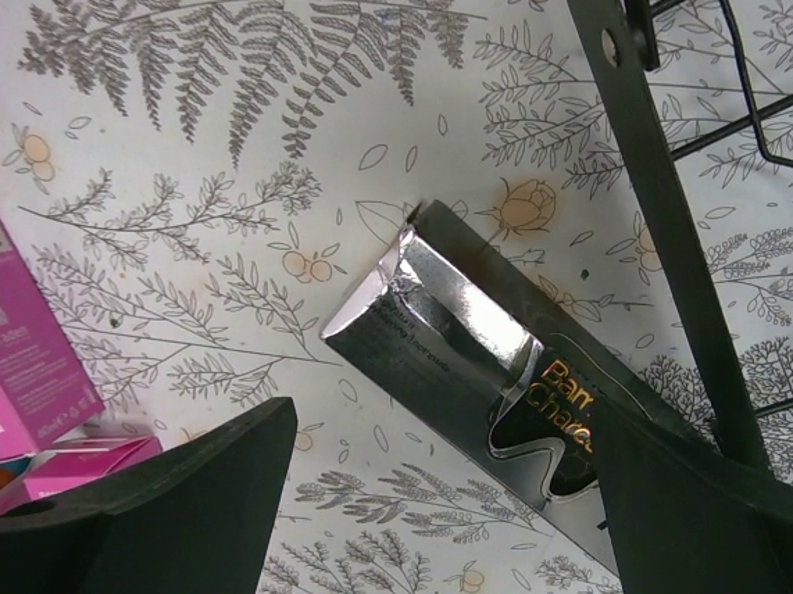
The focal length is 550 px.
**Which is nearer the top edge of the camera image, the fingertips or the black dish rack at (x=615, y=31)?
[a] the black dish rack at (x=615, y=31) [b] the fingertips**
a

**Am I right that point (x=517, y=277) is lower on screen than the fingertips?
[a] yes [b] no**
b

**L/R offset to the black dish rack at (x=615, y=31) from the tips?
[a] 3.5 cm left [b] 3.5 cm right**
b

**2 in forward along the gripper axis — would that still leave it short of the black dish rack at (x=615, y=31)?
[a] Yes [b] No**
b

